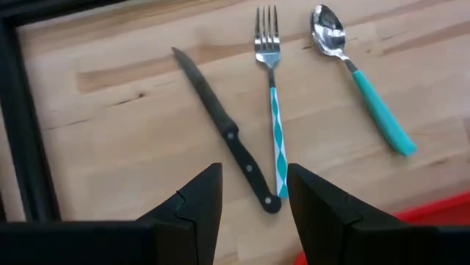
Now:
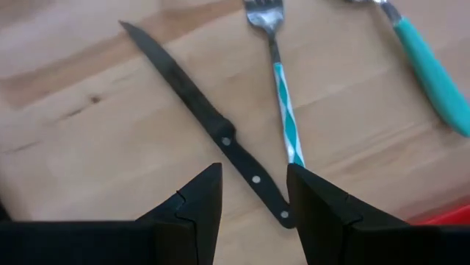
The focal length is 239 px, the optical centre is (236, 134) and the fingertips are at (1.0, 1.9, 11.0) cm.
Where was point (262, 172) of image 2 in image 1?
[254, 163]
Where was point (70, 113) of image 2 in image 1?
[120, 102]
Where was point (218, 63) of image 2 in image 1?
[232, 82]
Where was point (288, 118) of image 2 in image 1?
[277, 126]
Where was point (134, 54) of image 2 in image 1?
[176, 68]
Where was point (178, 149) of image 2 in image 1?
[193, 138]
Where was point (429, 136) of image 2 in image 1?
[380, 156]
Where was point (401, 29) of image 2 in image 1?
[357, 78]
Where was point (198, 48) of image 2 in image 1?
[220, 71]
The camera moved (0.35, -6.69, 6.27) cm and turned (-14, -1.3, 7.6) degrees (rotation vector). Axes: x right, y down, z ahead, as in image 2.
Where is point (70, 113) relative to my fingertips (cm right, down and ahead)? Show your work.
Match in image 1: (120, 102)
Lens distortion: small
Without the rotation = (120, 102) rotated by (14, 1.3, -7.6) degrees = (113, 57)
Parallax in y = 57 - 113 = -56 px
Pixels from centre = 57 - 134 = -77 px
Depth = (focal length * move down - pixels from centre * move ahead) / parallax = (239 * (-6.69) - (-77) * 6.27) / (-56) = (-1598.91 - (-482.79)) / (-56) = -1116.12 / (-56) = 19.9 cm
Right of the camera ~ -14.0 cm
Down from the camera ~ -1.8 cm
Offset = (right, down, depth) - fingertips = (-14.0, -1.8, 19.9) - (1.0, 1.9, 11.0) = (-15.0, -3.7, 8.9) cm
Between the fingers? no
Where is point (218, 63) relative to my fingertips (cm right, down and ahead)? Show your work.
Match in image 1: (232, 82)
Lens distortion: small
Without the rotation = (232, 82) rotated by (14, 1.3, -7.6) degrees = (226, 17)
Parallax in y = 17 - 63 = -46 px
Pixels from centre = 17 - 134 = -117 px
Depth = (focal length * move down - pixels from centre * move ahead) / parallax = (239 * (-6.69) - (-117) * 6.27) / (-46) = (-1598.91 - (-733.59)) / (-46) = -865.32 / (-46) = 18.8 cm
Right of the camera = (x - centre x) * depth / focal length = (218 - 236) * 18.8 / 239 = -1.4 cm
Down from the camera = (y - centre y) * depth / focal length = (63 - 134) * 18.8 / 239 = -5.6 cm
Offset = (right, down, depth) - fingertips = (-1.4, -5.6, 18.8) - (1.0, 1.9, 11.0) = (-2.4, -7.5, 7.8) cm
Between the fingers? no
